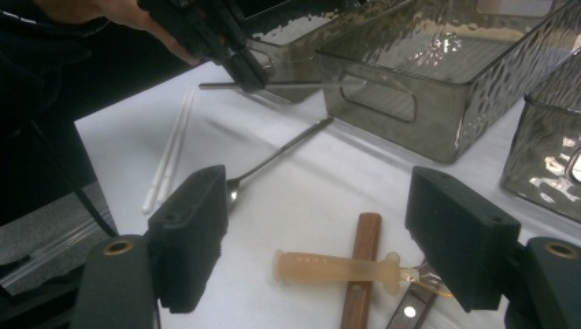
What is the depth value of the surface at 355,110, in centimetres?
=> Approximately 29.8 cm.
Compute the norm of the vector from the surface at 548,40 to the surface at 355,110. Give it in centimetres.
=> Estimated: 18.2 cm.
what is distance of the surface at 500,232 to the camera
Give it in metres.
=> The depth is 0.066 m.
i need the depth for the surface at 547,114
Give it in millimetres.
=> Depth: 170 mm.
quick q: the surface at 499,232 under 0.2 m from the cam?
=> Yep.
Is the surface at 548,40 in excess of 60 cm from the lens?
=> Nope.
